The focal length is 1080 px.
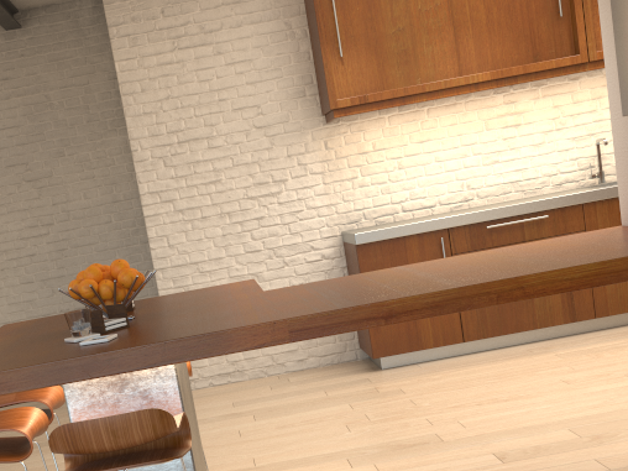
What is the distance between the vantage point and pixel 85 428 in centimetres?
285

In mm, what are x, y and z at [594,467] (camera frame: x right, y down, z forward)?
(1102, 916, 4270)

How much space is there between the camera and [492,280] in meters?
3.20

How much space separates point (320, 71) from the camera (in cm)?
730

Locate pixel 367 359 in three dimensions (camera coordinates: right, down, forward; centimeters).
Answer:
(38, 88, 768)

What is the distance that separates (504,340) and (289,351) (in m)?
1.48

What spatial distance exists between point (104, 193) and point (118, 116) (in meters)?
0.63

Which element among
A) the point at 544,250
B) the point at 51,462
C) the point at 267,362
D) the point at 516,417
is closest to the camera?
the point at 544,250

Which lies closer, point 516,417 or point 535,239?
point 516,417

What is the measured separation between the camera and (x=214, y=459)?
539cm

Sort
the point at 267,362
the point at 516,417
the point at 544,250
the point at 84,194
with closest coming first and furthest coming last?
the point at 544,250 → the point at 516,417 → the point at 267,362 → the point at 84,194

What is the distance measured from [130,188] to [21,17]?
1.59 meters

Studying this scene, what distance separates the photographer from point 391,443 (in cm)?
516

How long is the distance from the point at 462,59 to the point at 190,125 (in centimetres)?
183

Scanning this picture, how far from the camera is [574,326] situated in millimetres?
7289

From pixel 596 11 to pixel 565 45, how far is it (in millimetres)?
264

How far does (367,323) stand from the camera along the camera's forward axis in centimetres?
314

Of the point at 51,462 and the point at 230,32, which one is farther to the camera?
the point at 230,32

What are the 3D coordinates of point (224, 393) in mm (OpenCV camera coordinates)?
(-603, 1066, 7229)

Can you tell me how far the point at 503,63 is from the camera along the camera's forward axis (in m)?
7.33

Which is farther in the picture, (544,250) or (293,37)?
(293,37)

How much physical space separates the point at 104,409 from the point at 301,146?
14.4 ft

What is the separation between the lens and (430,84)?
7.21 metres
